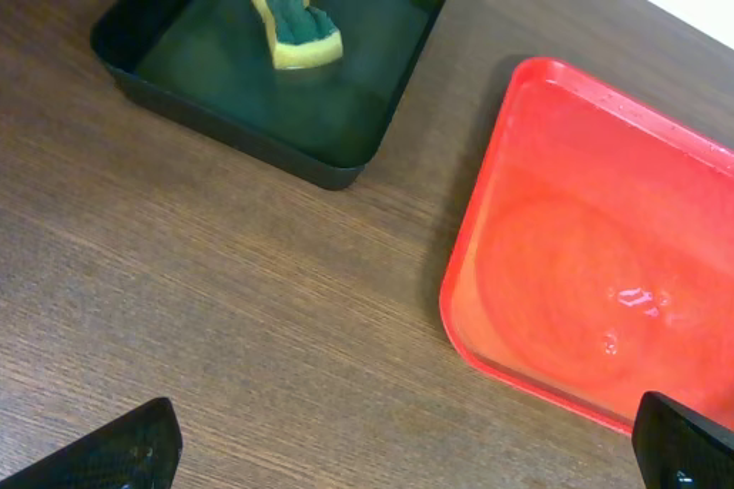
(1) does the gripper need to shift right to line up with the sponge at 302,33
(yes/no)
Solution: no
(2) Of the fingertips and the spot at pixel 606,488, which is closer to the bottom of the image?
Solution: the spot at pixel 606,488
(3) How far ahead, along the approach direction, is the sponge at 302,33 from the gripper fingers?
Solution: 30.6 centimetres
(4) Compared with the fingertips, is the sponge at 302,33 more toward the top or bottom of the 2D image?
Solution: top
